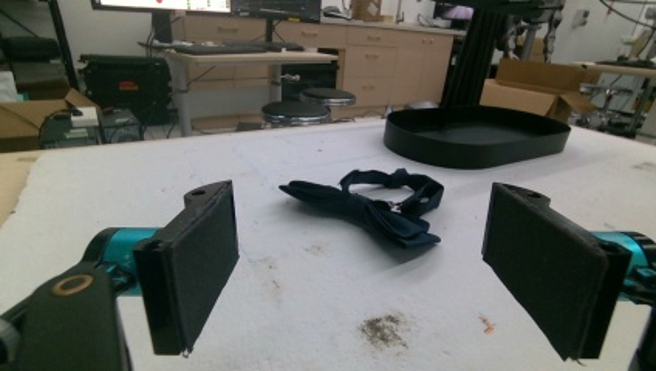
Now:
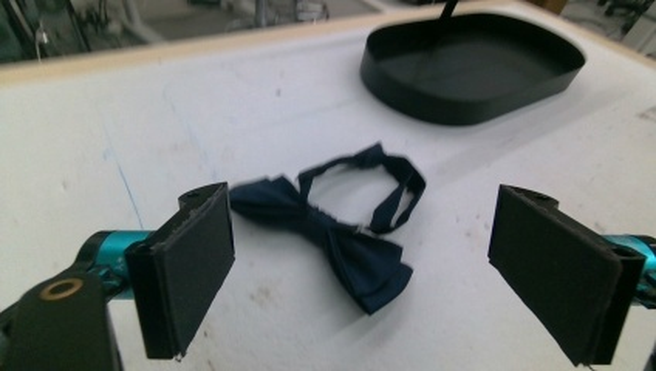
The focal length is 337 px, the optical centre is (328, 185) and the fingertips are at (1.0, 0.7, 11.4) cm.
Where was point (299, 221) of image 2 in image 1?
[343, 201]
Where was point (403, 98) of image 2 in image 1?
[418, 148]
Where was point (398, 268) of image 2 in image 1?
[427, 231]
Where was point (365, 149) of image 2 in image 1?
[392, 172]
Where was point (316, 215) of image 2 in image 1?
[357, 197]
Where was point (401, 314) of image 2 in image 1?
[434, 265]
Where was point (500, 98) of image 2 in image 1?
[502, 145]
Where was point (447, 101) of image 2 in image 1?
[455, 143]
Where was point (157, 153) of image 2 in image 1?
[229, 177]
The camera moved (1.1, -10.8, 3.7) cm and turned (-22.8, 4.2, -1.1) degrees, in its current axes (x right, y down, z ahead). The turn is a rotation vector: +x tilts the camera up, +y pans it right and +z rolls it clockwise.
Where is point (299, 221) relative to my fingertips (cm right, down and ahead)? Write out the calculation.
In image 1: (343, 201)
Lens distortion: small
With the camera's turn undone = (343, 201) rotated by (22.8, -4.2, 1.1) degrees = (319, 62)
Parallax in y = 62 - 221 = -159 px
Pixels from centre = 62 - 185 = -123 px
Depth = (focal length * move down - pixels from centre * move ahead) / parallax = (337 * (-10.8) - (-123) * 3.7) / (-159) = (-3639.6 - (-455.1)) / (-159) = -3184.5 / (-159) = 20.0 cm
Right of the camera = (x - centre x) * depth / focal length = (299 - 328) * 20.0 / 337 = -1.7 cm
Down from the camera = (y - centre y) * depth / focal length = (221 - 185) * 20.0 / 337 = 2.1 cm
Offset = (right, down, depth) - fingertips = (-1.7, 2.1, 20.0) - (1.0, 0.7, 11.4) = (-2.7, 1.4, 8.6) cm
Is that point where the fingertips would close? no
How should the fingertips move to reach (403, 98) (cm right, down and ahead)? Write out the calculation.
In image 1: (418, 148)
Lens distortion: small
With the camera's turn undone = (418, 148) rotated by (22.8, -4.2, 1.1) degrees = (404, 2)
Parallax in y = 2 - 98 = -96 px
Pixels from centre = 2 - 185 = -183 px
Depth = (focal length * move down - pixels from centre * move ahead) / parallax = (337 * (-10.8) - (-183) * 3.7) / (-96) = (-3639.6 - (-677.1)) / (-96) = -2962.5 / (-96) = 30.9 cm
Right of the camera = (x - centre x) * depth / focal length = (403 - 328) * 30.9 / 337 = 6.9 cm
Down from the camera = (y - centre y) * depth / focal length = (98 - 185) * 30.9 / 337 = -8.0 cm
Offset = (right, down, depth) - fingertips = (6.9, -8.0, 30.9) - (1.0, 0.7, 11.4) = (5.9, -8.7, 19.5) cm
Is that point where the fingertips would close? no
